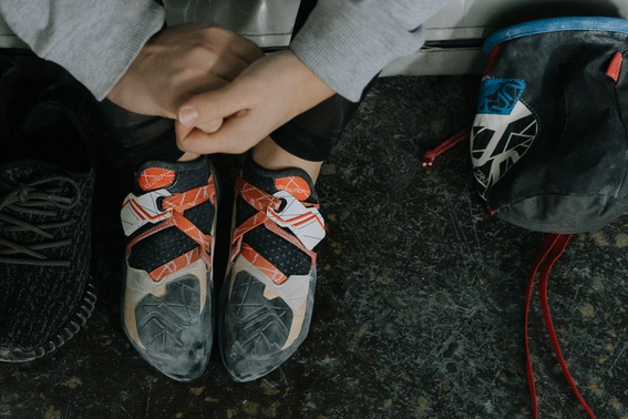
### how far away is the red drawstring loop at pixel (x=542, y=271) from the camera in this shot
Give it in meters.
Somewhere near 1.099m.

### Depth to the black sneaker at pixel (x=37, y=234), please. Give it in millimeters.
That's 1019mm.

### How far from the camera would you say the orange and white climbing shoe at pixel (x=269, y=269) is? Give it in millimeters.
Roughly 1021mm.

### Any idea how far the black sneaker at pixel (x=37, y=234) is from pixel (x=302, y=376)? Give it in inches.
Somewhere around 11.7in.

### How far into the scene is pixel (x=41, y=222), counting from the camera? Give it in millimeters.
I'd say 1021mm.

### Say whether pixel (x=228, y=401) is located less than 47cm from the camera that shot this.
no

